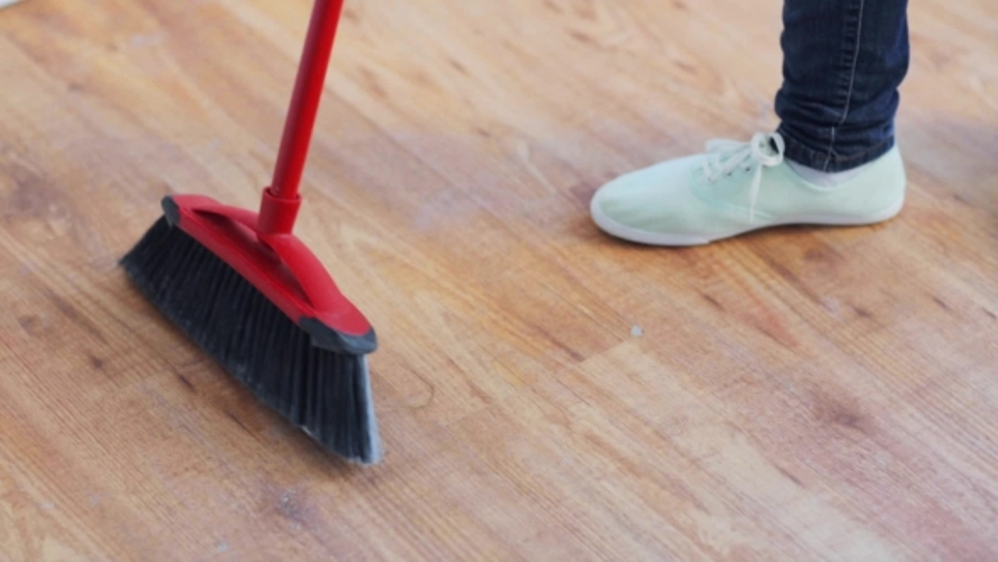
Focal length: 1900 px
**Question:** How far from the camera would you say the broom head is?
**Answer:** 4.4 ft

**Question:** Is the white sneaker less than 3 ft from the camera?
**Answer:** no

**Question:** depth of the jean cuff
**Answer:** 5.0 ft

